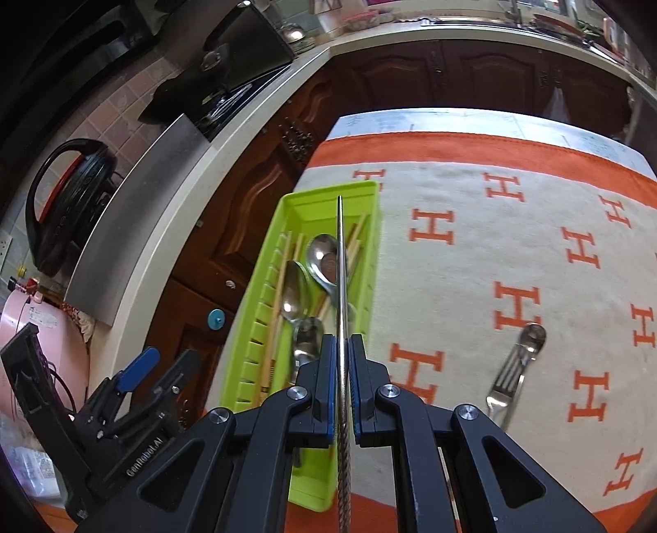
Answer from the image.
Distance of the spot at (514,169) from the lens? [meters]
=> around 0.239 meters
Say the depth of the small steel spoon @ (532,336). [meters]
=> around 0.159 meters
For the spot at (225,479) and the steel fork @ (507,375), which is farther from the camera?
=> the steel fork @ (507,375)
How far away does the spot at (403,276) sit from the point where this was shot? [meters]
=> around 0.237 meters
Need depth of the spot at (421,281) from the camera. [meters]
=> around 0.228 meters
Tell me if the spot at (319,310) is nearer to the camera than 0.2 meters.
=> no
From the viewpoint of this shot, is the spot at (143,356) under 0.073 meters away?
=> no
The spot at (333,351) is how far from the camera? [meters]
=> around 0.108 meters
